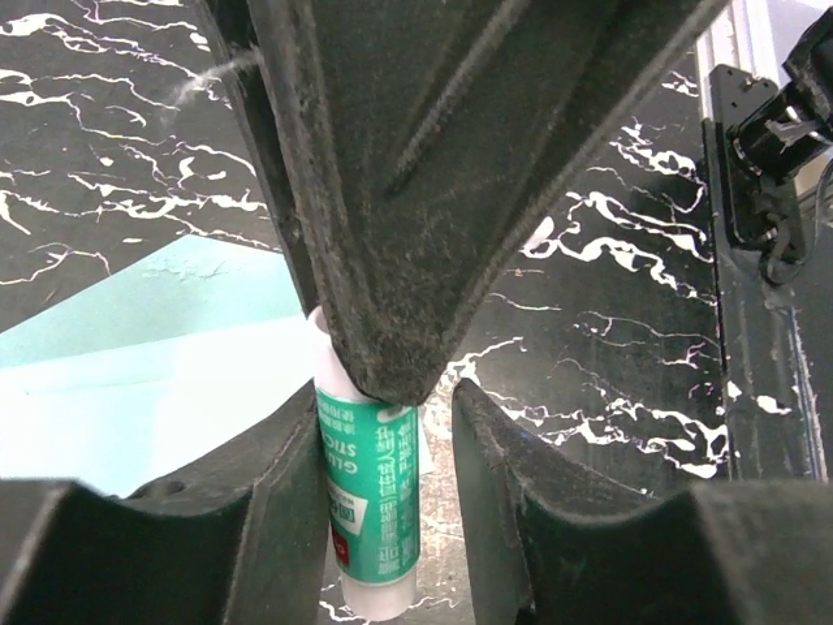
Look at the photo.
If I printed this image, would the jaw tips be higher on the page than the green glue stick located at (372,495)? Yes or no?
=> Yes
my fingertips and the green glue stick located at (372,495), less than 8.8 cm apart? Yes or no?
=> Yes
